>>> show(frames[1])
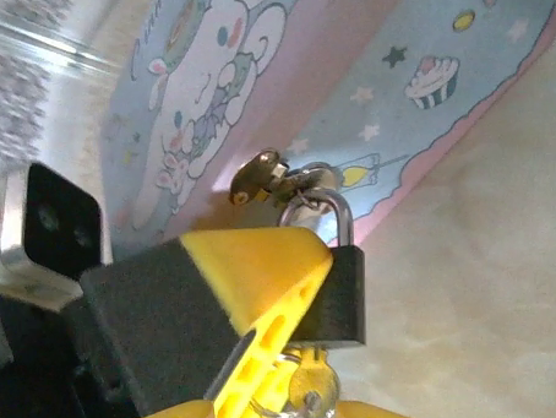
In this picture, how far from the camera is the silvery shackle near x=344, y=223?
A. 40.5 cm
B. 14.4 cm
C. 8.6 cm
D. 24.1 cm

B. 14.4 cm

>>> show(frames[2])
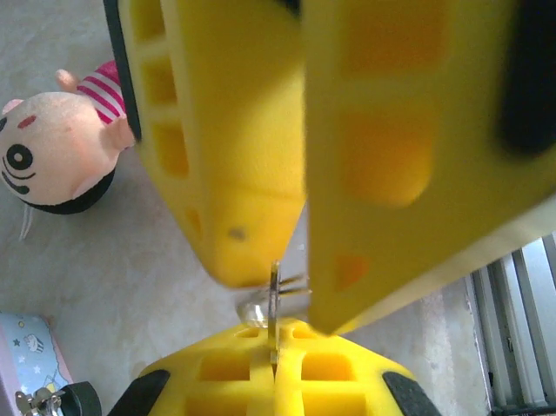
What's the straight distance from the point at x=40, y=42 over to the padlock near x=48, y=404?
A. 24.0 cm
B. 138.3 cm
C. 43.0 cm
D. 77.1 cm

C. 43.0 cm

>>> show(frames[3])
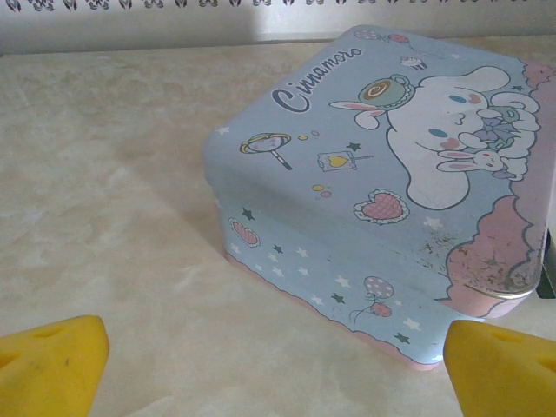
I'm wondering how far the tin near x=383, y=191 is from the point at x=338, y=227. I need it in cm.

2.3 cm

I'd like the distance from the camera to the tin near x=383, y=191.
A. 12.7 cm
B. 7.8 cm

A. 12.7 cm

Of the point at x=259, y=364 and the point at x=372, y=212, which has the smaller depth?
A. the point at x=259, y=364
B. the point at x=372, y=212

B. the point at x=372, y=212

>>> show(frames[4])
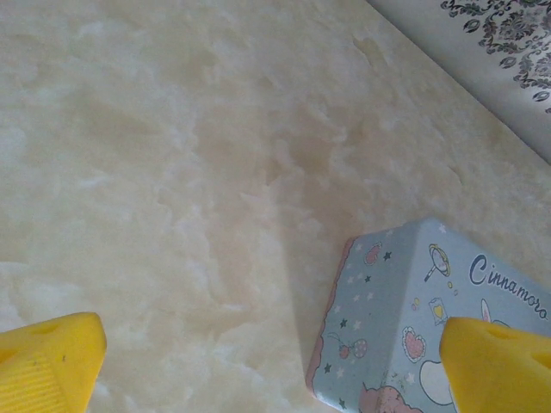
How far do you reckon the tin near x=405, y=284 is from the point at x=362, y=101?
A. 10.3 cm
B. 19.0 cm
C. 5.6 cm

B. 19.0 cm

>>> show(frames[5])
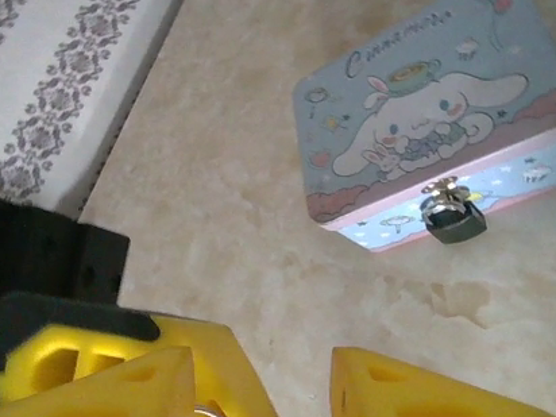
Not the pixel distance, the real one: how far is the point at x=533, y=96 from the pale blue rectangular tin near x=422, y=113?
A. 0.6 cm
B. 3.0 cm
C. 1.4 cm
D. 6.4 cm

D. 6.4 cm

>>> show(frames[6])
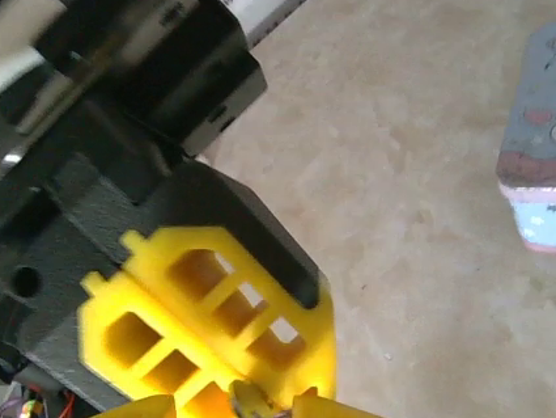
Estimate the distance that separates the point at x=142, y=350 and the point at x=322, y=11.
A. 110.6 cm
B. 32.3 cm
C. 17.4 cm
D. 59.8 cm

D. 59.8 cm

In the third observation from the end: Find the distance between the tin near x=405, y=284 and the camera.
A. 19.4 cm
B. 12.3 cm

A. 19.4 cm

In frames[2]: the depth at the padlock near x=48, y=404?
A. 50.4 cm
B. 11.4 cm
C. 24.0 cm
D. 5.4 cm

C. 24.0 cm

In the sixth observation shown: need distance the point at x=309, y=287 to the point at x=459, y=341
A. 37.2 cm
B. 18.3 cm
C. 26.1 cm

C. 26.1 cm

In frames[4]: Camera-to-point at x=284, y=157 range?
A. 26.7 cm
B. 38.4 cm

A. 26.7 cm

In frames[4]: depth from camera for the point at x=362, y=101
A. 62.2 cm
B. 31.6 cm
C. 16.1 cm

B. 31.6 cm

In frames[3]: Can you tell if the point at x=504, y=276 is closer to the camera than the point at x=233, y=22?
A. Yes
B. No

A. Yes

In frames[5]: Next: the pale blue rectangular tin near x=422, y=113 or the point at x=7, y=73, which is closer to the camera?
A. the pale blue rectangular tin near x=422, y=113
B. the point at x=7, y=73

A. the pale blue rectangular tin near x=422, y=113

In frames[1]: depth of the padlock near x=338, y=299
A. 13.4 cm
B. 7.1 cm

A. 13.4 cm

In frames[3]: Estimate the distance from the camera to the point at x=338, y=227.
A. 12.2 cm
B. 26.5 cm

A. 12.2 cm

